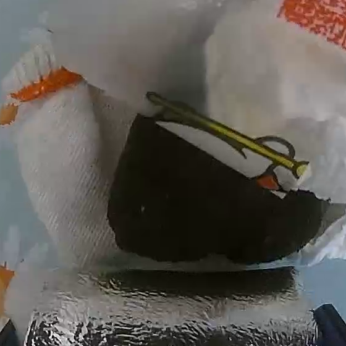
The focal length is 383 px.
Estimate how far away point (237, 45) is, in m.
0.072
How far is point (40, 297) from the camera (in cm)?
10.0
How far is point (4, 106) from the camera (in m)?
0.183
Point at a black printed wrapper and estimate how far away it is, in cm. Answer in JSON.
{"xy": [207, 198], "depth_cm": 11.3}
